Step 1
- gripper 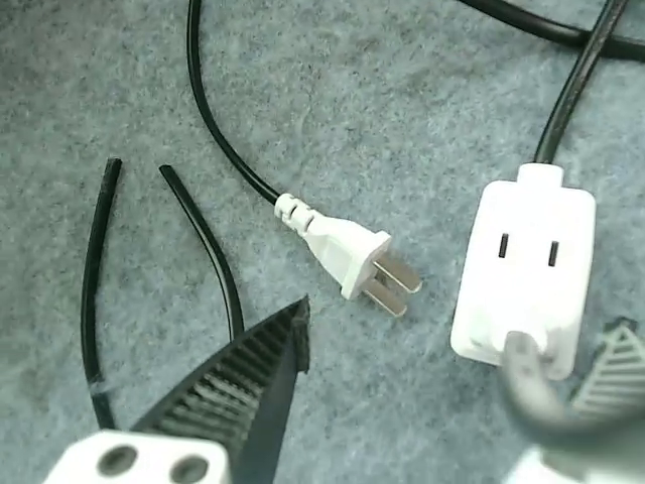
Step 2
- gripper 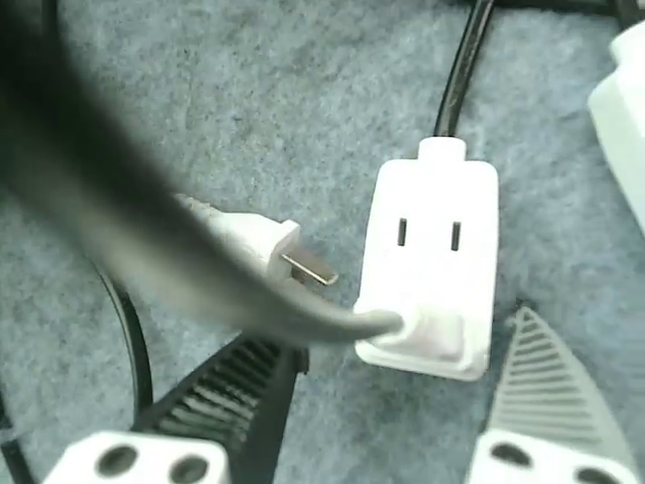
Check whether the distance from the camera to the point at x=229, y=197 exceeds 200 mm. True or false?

false

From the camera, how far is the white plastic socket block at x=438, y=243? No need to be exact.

108 mm

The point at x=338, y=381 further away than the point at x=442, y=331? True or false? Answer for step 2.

true

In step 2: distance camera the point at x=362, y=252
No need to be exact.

123 mm

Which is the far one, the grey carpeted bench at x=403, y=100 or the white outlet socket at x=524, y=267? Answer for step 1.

the grey carpeted bench

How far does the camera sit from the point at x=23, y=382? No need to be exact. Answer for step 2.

156 mm

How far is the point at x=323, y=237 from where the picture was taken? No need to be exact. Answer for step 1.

139 mm

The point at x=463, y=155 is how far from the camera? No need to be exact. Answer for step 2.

110 mm

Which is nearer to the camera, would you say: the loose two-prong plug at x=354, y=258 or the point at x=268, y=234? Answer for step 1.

the loose two-prong plug at x=354, y=258

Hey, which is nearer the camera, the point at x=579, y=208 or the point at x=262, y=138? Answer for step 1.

the point at x=579, y=208

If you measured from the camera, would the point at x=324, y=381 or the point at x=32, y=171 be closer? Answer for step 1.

the point at x=324, y=381

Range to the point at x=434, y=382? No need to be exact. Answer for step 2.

118 mm

